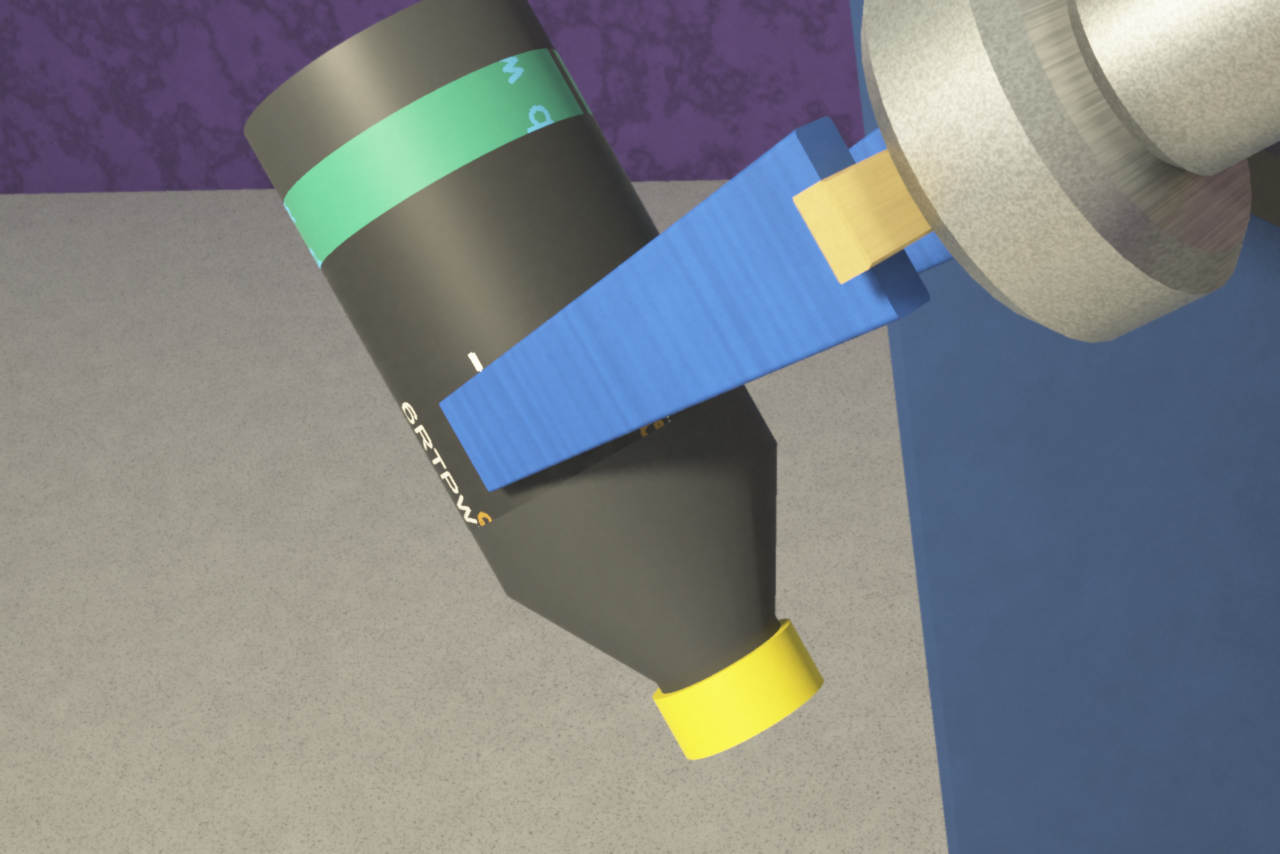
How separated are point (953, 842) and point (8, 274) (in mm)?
2894

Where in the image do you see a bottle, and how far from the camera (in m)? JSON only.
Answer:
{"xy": [470, 257], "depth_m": 0.332}

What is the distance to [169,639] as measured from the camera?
2361mm

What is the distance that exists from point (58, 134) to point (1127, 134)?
4.127 metres

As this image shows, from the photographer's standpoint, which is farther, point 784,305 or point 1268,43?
point 784,305

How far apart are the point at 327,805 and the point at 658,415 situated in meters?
1.768

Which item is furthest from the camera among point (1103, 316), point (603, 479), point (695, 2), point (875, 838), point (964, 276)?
point (695, 2)

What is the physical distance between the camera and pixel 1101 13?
265 mm

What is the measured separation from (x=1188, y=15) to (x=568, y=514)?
0.445 feet

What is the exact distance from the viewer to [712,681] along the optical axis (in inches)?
13.71

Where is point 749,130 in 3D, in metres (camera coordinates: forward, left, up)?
(3.498, -0.200, 0.542)

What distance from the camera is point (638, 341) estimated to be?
0.987 ft

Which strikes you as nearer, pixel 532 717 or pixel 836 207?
pixel 836 207

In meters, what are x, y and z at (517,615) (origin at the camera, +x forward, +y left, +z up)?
(2.276, 0.146, -0.224)

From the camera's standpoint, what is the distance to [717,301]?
0.950 feet

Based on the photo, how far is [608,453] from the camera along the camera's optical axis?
332 millimetres

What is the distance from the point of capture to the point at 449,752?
80.50 inches

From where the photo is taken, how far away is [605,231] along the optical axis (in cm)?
33.9
